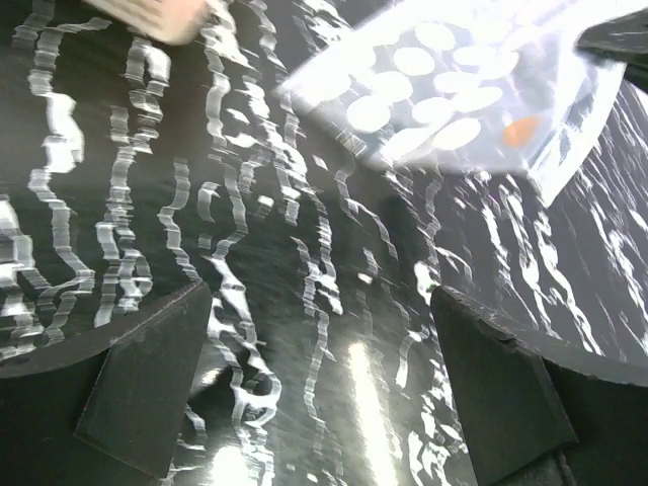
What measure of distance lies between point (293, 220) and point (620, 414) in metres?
0.238

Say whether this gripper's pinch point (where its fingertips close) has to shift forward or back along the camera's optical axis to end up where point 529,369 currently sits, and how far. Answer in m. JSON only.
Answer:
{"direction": "back", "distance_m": 0.073}

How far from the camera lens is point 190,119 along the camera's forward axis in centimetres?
26.8

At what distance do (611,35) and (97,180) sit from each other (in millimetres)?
330

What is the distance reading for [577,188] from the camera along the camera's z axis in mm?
469

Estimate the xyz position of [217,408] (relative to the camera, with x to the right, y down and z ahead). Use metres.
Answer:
(-0.060, 0.090, 0.218)

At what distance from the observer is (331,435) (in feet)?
0.792

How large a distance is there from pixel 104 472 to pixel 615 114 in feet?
2.445

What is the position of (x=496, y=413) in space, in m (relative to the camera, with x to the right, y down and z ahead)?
(0.040, 0.039, 0.092)

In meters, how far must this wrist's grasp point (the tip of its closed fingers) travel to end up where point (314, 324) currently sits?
0.115

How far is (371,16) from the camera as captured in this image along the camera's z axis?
0.397 m

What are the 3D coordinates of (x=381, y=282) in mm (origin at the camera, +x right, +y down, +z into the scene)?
(41, 27, 295)

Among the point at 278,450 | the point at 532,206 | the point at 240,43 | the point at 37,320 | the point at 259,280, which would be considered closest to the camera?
the point at 37,320

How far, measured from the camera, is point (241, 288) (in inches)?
9.67

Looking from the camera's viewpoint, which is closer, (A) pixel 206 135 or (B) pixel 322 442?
(B) pixel 322 442

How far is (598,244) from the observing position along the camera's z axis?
17.75 inches

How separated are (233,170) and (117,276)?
10.1 centimetres

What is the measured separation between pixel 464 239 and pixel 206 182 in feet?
0.739

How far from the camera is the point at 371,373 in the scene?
26.7 centimetres

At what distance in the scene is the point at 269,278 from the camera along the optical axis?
0.840 ft

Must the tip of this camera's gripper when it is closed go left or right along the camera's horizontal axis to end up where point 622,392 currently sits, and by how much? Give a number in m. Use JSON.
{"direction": "right", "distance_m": 0.041}

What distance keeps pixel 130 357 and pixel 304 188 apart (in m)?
0.212

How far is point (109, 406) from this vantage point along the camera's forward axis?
85 millimetres

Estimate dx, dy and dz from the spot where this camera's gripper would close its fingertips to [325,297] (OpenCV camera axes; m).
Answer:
(0.002, 0.015, 0.121)

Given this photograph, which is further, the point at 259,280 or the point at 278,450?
the point at 259,280

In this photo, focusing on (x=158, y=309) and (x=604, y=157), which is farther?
(x=604, y=157)

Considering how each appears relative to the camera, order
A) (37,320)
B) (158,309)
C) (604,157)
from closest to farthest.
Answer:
(158,309) < (37,320) < (604,157)
